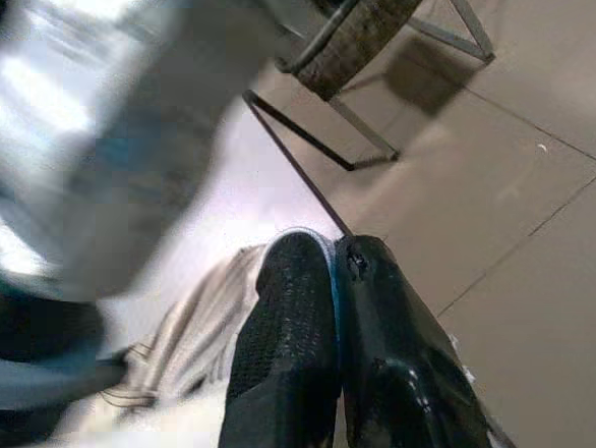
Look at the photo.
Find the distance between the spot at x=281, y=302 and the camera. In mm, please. Around 67 millimetres
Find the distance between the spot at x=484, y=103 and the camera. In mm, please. Around 1002 millimetres
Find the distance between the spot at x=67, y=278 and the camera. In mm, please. Around 114 millimetres
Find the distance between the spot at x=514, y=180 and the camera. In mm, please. Around 901 millimetres
